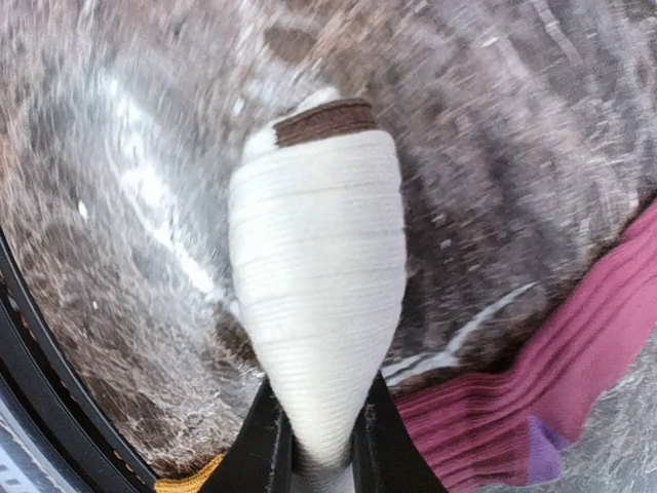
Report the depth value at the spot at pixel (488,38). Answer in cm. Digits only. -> 10.3
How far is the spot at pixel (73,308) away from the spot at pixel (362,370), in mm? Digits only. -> 110
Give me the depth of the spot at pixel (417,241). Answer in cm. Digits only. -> 11.4
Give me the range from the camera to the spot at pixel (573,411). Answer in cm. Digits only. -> 13.2
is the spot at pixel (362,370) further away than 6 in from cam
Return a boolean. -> false
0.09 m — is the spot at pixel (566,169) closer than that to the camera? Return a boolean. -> false
